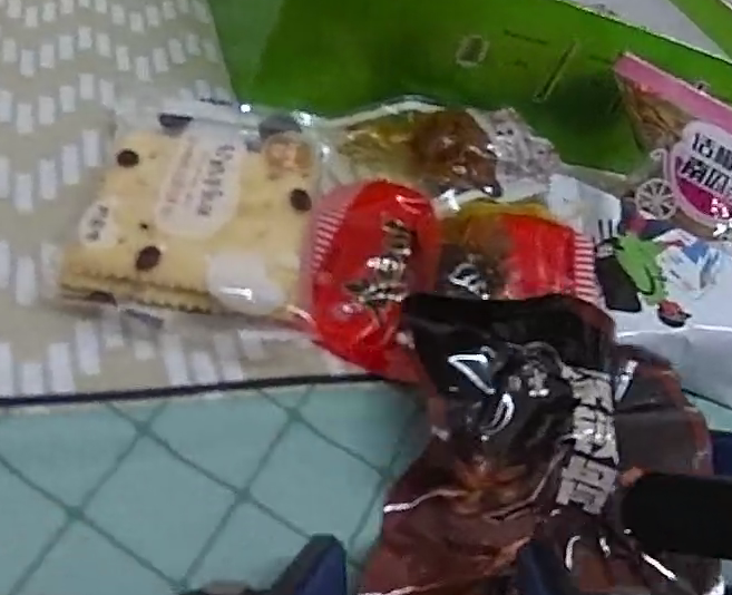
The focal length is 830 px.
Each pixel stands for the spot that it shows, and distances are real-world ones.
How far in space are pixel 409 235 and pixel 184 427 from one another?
9.1cm

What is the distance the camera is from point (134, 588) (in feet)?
0.488

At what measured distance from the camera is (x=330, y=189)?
0.250 meters

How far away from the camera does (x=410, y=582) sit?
155 millimetres

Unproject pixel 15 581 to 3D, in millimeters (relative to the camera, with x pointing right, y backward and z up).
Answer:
(-67, -140, -52)

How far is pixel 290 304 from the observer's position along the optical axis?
0.200 metres

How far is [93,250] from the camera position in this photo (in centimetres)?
19.4

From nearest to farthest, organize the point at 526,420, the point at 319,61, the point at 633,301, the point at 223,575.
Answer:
the point at 223,575 < the point at 526,420 < the point at 633,301 < the point at 319,61

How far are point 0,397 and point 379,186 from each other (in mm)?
132

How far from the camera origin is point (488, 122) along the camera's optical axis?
0.910ft

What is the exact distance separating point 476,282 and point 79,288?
0.105 m

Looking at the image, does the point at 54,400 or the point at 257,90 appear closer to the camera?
the point at 54,400

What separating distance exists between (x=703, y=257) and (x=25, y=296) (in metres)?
0.211

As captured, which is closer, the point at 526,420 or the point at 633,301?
the point at 526,420

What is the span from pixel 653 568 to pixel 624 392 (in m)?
0.044

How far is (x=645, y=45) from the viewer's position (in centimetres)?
30.0

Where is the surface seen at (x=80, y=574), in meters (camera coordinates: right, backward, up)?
(-0.056, -0.146, -0.052)

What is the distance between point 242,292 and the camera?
19.7 centimetres

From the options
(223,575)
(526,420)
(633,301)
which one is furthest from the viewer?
(633,301)

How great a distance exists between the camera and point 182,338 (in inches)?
7.78

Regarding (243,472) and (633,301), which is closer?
(243,472)

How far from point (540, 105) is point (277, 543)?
0.210 m

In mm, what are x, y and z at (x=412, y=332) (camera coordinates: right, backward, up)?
(11, -202, -9)
